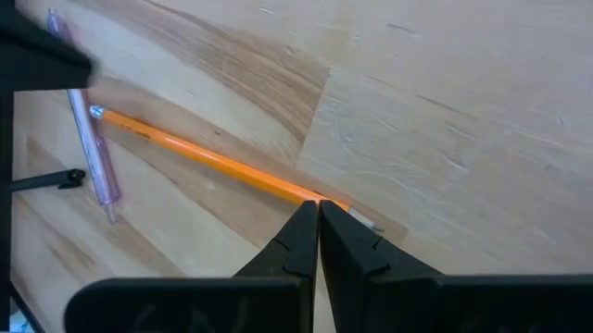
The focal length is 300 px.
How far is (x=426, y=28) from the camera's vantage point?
9.3cm

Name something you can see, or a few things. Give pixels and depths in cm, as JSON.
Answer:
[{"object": "orange pencil", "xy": [208, 162], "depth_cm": 14.5}, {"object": "thin pink pen", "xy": [93, 152], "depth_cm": 18.9}]

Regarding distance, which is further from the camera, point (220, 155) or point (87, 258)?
point (87, 258)

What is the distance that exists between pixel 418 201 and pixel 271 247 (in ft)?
0.19

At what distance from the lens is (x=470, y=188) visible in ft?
0.31

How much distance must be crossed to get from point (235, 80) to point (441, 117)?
8.5 cm

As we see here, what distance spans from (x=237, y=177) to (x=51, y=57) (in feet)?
0.28

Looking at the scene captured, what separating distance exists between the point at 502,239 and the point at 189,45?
15.0 cm

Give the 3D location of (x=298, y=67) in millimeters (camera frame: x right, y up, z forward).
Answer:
(2, 39, 117)

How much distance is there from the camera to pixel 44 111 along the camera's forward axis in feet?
0.75

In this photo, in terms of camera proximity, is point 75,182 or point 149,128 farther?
point 75,182

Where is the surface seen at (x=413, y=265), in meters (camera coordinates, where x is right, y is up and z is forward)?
(0.025, -0.021, 0.063)

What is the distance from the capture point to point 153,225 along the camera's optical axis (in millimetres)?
178

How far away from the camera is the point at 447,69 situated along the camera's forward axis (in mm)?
92

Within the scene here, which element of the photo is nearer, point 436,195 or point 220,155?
point 436,195

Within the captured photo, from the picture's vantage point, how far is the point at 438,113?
0.311 ft

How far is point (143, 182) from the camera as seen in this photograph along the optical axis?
178 mm

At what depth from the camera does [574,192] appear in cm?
8.1
